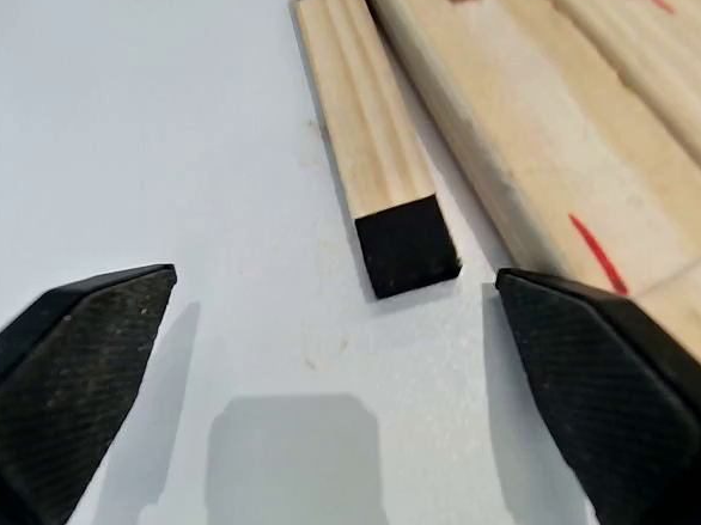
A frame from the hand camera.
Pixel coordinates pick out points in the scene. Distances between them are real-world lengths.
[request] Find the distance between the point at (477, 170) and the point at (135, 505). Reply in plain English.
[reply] About 0.140 m, straight-line.
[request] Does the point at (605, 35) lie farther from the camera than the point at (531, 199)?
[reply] yes
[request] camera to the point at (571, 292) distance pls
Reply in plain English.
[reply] Maybe 0.072 m.
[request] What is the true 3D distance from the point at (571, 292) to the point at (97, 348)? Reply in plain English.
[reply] About 0.091 m apart.
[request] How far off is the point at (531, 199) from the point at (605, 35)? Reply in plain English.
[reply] The distance is about 0.069 m.
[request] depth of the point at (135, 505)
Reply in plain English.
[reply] Somewhere near 0.100 m.
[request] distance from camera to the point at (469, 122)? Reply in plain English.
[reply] 0.114 m or so.
